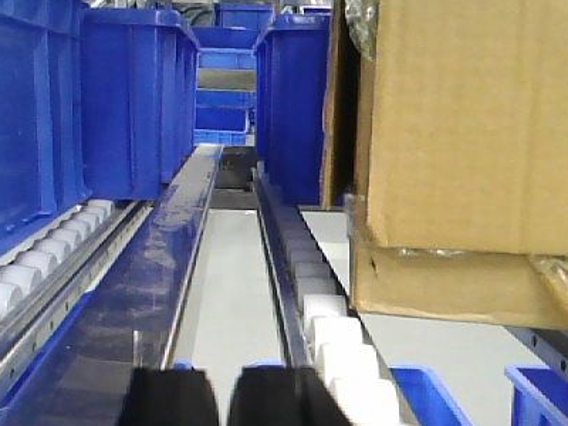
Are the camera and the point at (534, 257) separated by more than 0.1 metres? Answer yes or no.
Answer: Yes
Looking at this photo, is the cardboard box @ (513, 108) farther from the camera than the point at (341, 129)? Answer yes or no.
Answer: No
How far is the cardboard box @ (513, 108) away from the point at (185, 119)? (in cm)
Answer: 59.9 centimetres
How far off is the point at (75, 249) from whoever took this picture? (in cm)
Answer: 48.3 centimetres
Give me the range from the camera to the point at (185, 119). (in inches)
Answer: 33.8 inches
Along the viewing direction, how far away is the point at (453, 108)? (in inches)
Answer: 12.1 inches
